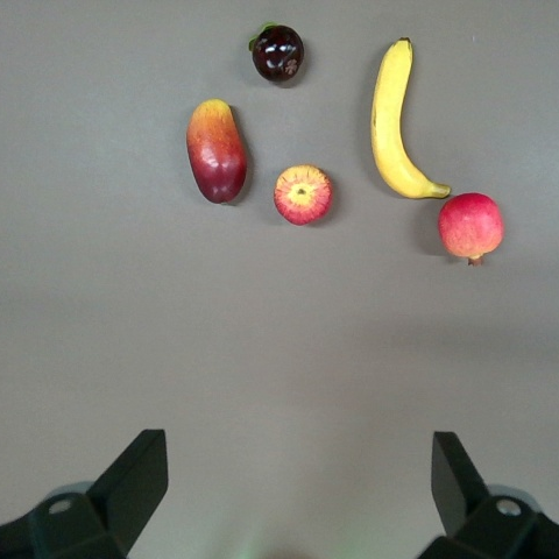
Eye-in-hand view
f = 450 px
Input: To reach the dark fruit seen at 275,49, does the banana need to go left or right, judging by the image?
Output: Left.
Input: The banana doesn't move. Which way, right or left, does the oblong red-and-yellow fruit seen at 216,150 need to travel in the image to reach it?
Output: Right.
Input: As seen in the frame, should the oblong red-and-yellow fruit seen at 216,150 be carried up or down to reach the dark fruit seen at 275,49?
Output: Up.
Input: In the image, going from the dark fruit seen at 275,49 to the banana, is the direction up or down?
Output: Down.
